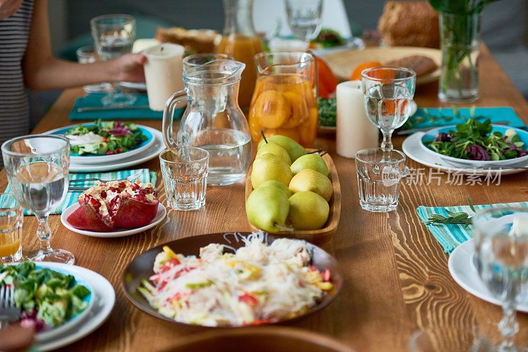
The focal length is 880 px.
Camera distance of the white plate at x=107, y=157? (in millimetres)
~1721 millimetres.

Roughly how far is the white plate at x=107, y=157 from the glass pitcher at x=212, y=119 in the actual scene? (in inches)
~9.1 inches.

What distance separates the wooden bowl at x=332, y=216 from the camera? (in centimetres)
~144.6 centimetres.

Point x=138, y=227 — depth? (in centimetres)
~145.9 centimetres.

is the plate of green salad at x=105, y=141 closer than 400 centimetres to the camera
Yes.

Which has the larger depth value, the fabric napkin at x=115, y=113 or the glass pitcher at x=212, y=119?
The fabric napkin.

